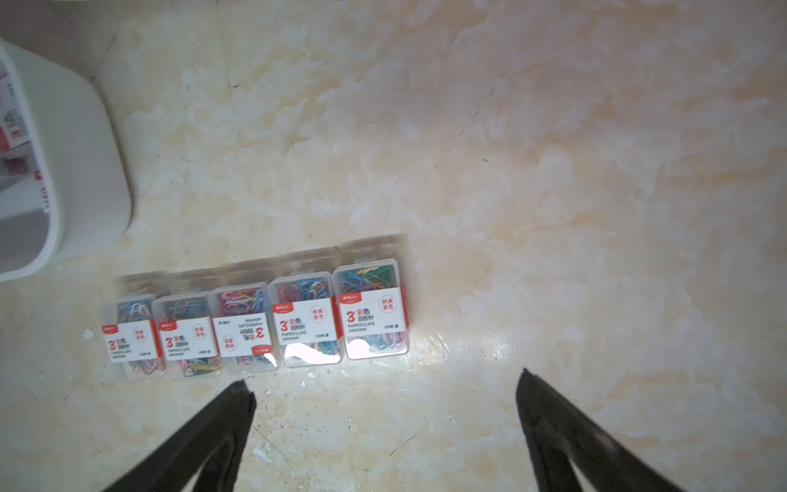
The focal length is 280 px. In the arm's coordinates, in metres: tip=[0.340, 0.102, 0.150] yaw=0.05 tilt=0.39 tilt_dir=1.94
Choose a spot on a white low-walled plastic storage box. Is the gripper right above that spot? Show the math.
White low-walled plastic storage box: at (67, 207)
Where the gripper would land: (406, 286)
Offset right in the image: about -0.233 m
Offset up in the image: about 0.058 m
Image right, in the arm's axes = (cos(yaw), sin(yaw)) = (cos(0.05), sin(0.05)) = (0.999, 0.050)
Image up, in the arm's axes = (-sin(yaw), cos(yaw)) = (-0.050, 0.999)
Move = offset right * image right + offset up * image up = -0.233 * (0.999, 0.050) + 0.058 * (-0.050, 0.999) = (-0.236, 0.046) m
Target = tip + move = (0.340, 0.102) + (-0.236, 0.046) = (0.104, 0.148) m
Length of the move = sqrt((-0.236)^2 + 0.046^2) = 0.240 m
Lined up (within 0.02 m)? 0.240 >= 0.02, so no
